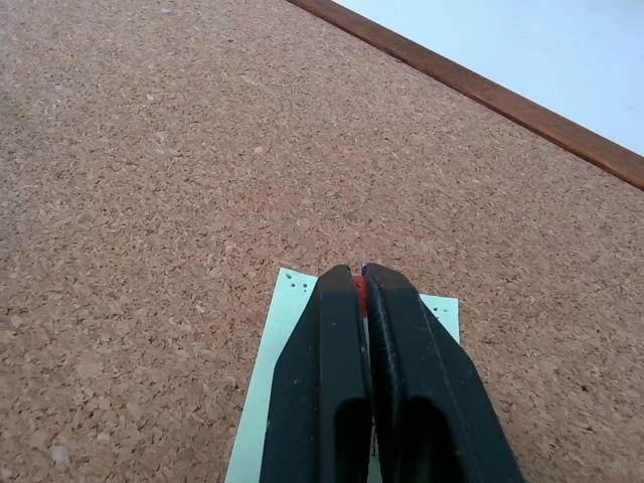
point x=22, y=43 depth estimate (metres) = 0.168
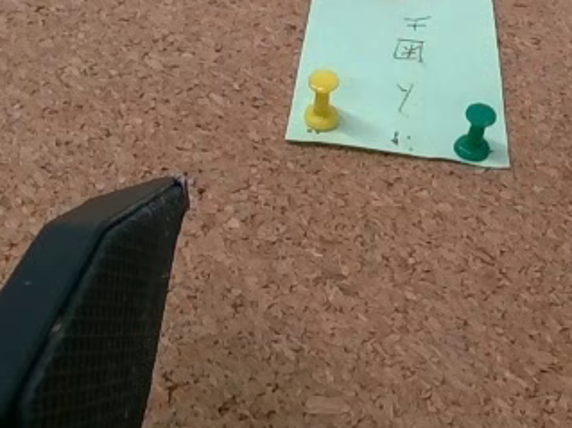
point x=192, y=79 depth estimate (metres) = 0.166
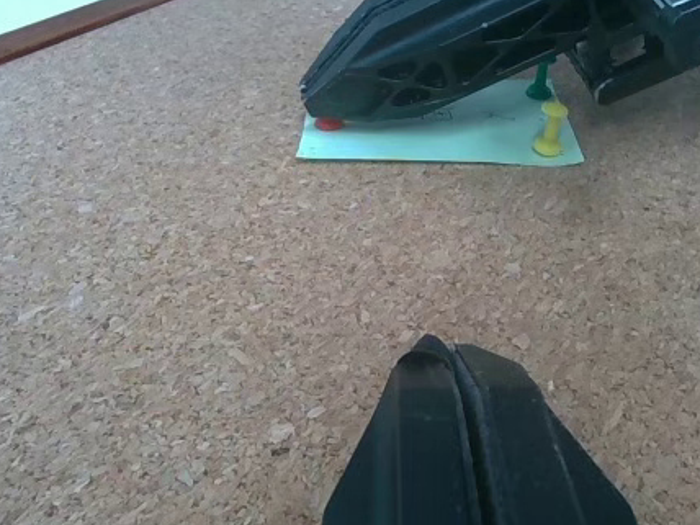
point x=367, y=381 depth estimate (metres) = 0.115
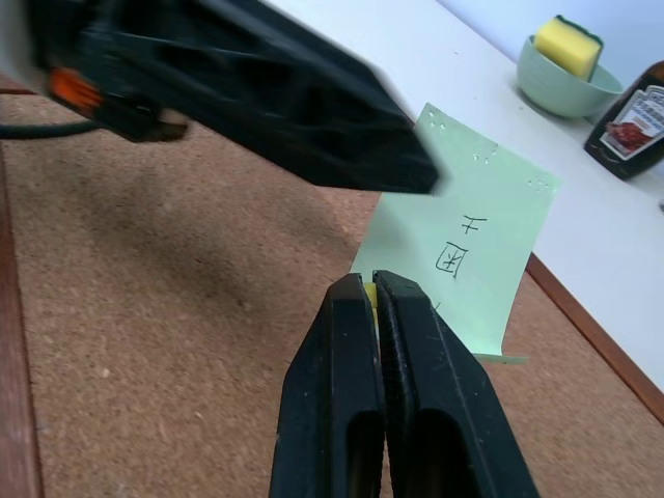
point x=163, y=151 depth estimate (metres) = 0.218
